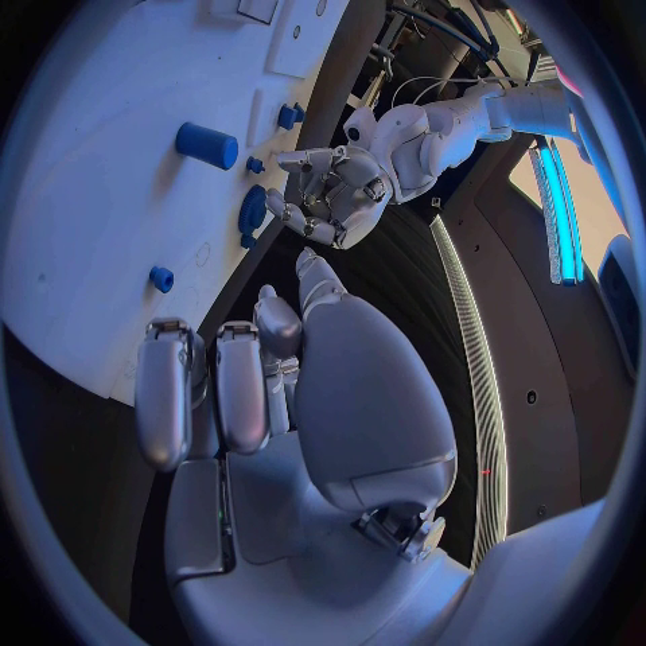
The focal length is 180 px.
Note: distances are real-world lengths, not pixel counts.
* **point (x=403, y=292) / point (x=393, y=229) distance:** 0.72 m
* **point (x=162, y=244) camera range:** 0.10 m
* **deeper of point (x=386, y=261) and point (x=197, y=281):** point (x=386, y=261)
* **camera range gap point (x=397, y=280) over point (x=230, y=299):** 0.93 m
* **farther item, point (x=393, y=229) vs point (x=403, y=292):** point (x=393, y=229)
* **distance from point (x=197, y=281) to point (x=162, y=244):** 0.08 m
